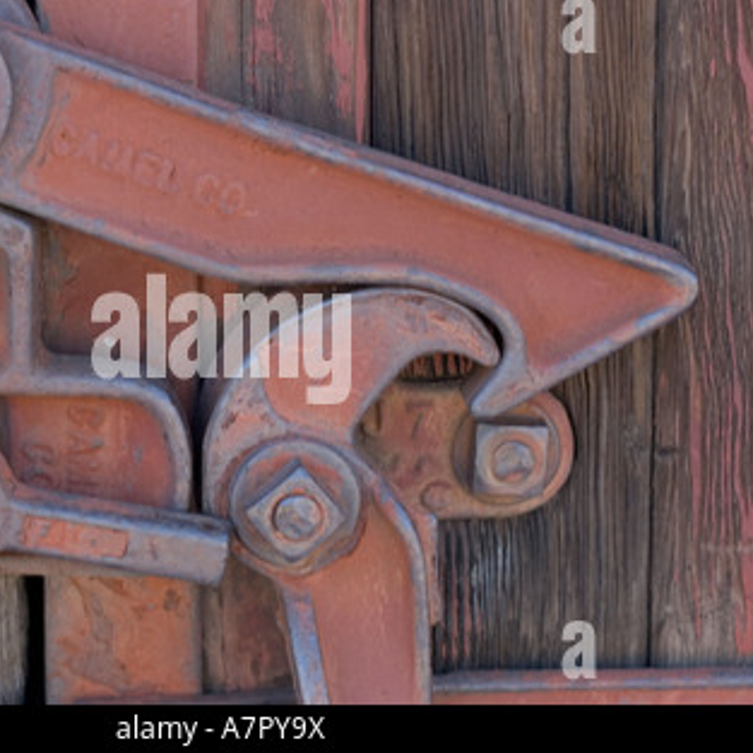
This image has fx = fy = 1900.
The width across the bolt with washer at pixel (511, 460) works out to 30 millimetres.
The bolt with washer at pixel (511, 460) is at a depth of 649 millimetres.
